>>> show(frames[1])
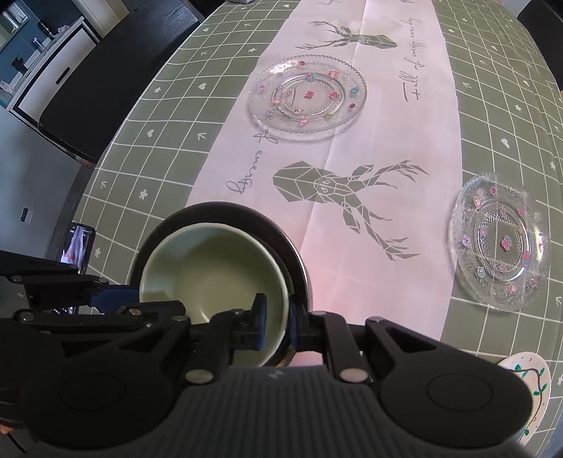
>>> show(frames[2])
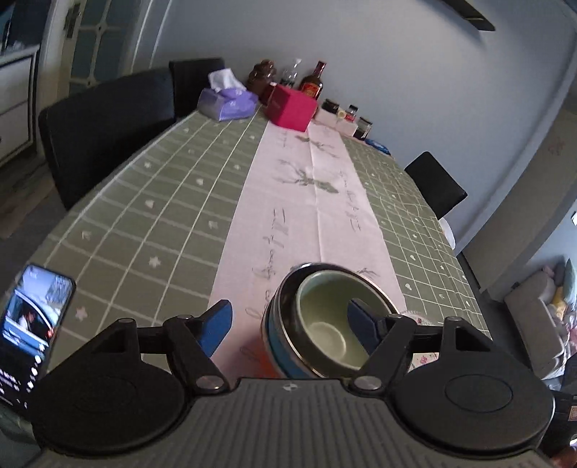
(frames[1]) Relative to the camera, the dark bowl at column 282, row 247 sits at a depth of 14.3 centimetres.
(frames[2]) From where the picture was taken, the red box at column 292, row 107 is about 78.1 centimetres away.
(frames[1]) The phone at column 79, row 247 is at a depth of 31.3 centimetres.
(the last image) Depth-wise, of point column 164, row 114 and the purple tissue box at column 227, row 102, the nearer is point column 164, row 114.
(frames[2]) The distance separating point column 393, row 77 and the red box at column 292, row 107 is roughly 61.8 centimetres.
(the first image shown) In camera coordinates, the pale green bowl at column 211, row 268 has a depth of 16.5 centimetres.
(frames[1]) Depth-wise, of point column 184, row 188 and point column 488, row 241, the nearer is point column 488, row 241.
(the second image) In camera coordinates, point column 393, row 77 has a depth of 100.4 centimetres.
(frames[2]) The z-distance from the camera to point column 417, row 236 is 62.7 centimetres.
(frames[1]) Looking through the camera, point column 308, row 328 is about 10.0 centimetres away.
